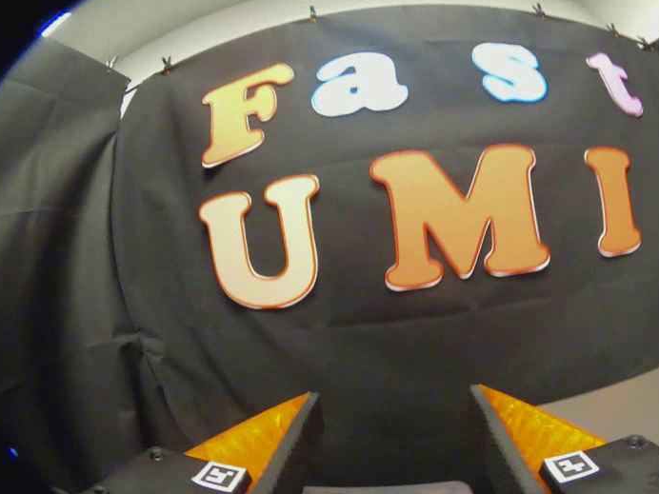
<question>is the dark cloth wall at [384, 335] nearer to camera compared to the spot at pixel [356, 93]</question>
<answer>yes</answer>
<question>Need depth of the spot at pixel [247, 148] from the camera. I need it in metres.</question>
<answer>0.711 metres</answer>
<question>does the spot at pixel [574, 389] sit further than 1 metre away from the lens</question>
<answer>no</answer>
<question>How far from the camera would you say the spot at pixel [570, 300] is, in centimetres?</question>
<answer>48.7 centimetres</answer>
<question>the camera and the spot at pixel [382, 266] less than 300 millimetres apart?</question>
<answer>no</answer>
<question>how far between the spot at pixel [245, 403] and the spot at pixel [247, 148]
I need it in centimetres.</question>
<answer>68.4 centimetres</answer>
